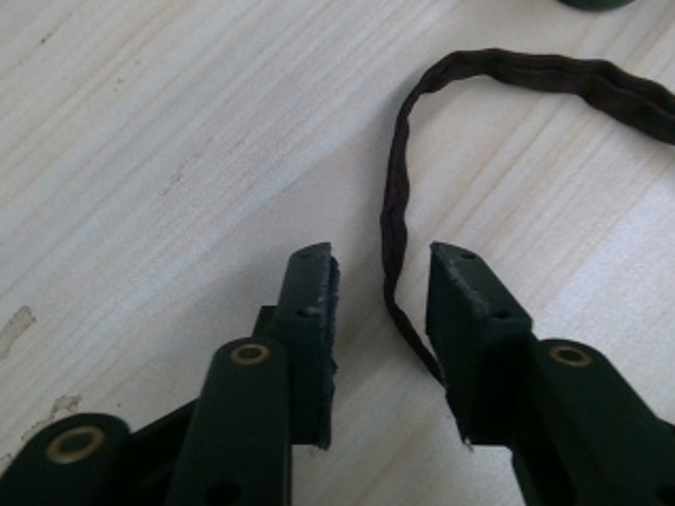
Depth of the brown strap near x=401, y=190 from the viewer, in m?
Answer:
The brown strap near x=401, y=190 sits about 0.123 metres away.
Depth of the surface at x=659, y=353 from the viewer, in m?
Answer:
The surface at x=659, y=353 sits about 0.119 metres away.
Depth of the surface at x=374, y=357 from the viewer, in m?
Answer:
The surface at x=374, y=357 sits about 0.121 metres away.
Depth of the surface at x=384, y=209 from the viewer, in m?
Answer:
The surface at x=384, y=209 sits about 0.123 metres away.
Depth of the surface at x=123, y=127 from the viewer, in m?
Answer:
The surface at x=123, y=127 sits about 0.129 metres away.
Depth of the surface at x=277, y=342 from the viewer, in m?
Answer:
The surface at x=277, y=342 sits about 0.073 metres away.
